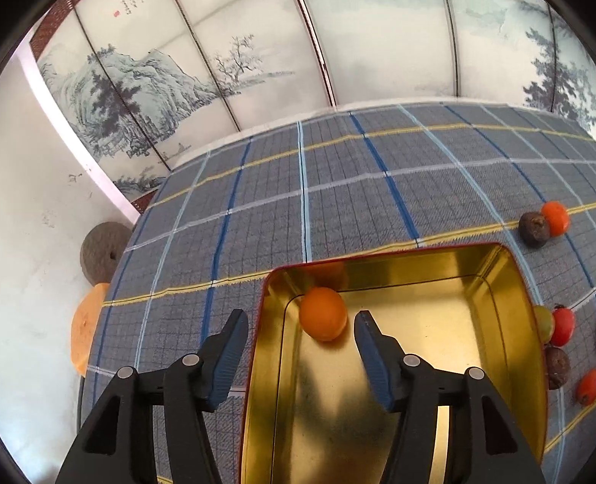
1. Estimate the camera's range to point (146, 268). Report lengths in m. Use a full sentence.
Seen from the camera, point (146, 268) lies at a depth of 0.286 m.
2. what is distance of the orange fruit near (324, 313) to the camera
Report lengths in m. Use a full sentence.
The camera is separated from the orange fruit near (324, 313) by 0.146 m.
3. How far off is point (330, 88) from whoever took this picture, in m? Tell me briefly.
Point (330, 88) appears at a camera distance of 0.674 m.
4. Which one is closer up, the gold-lined tin near (432, 296) or point (168, 271)? Use a full sentence.
Between the gold-lined tin near (432, 296) and point (168, 271), the one that comes first in depth is the gold-lined tin near (432, 296).
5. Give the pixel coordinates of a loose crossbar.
I can't tell, because I don't see any loose crossbar.
